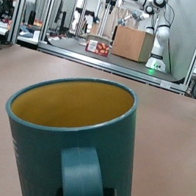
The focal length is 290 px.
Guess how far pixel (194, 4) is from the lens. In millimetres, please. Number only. 2433
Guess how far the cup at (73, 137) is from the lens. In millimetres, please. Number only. 142
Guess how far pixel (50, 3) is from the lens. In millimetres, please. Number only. 2081
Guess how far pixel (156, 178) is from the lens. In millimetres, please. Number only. 475
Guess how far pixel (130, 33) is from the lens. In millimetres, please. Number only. 3011
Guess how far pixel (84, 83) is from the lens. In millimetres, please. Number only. 207
